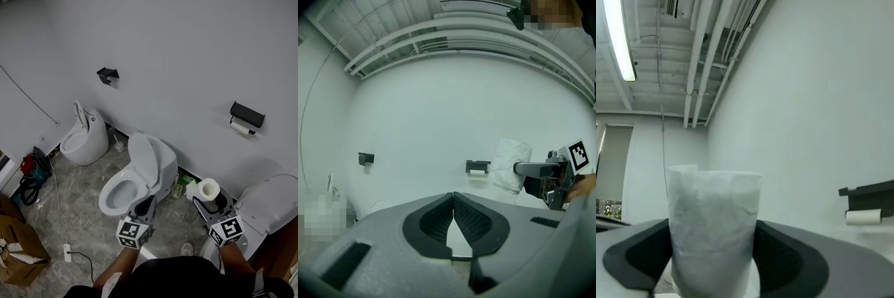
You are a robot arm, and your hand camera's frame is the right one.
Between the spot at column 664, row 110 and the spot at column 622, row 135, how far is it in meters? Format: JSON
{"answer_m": 1.02}
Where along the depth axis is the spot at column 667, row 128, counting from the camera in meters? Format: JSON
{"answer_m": 2.15}
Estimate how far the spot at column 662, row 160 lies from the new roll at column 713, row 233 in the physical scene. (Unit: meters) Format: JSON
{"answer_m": 2.31}
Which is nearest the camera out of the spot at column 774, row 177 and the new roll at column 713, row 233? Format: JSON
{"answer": "new roll at column 713, row 233"}
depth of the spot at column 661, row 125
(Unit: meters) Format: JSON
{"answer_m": 2.11}
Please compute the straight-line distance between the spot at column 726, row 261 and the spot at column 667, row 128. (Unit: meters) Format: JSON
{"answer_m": 2.60}
